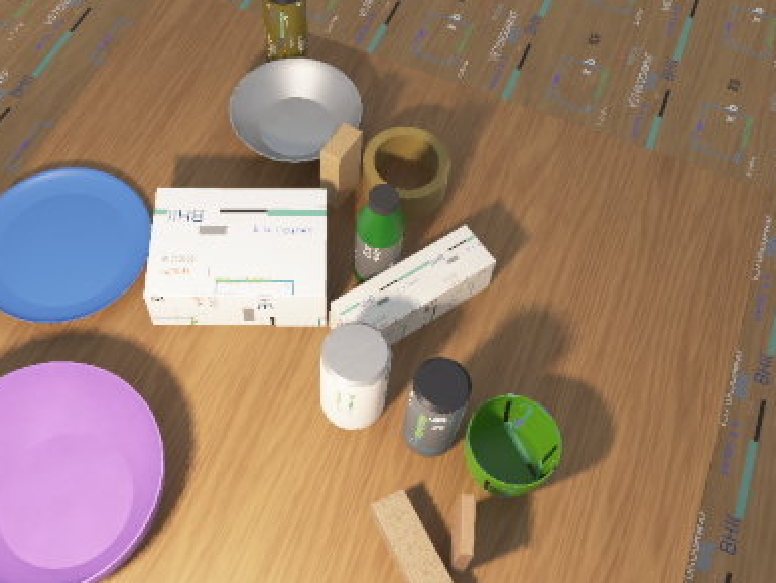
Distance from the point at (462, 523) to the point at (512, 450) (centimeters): 13
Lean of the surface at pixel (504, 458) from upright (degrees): 90
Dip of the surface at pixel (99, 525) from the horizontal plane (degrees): 0
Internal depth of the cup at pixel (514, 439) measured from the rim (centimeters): 6
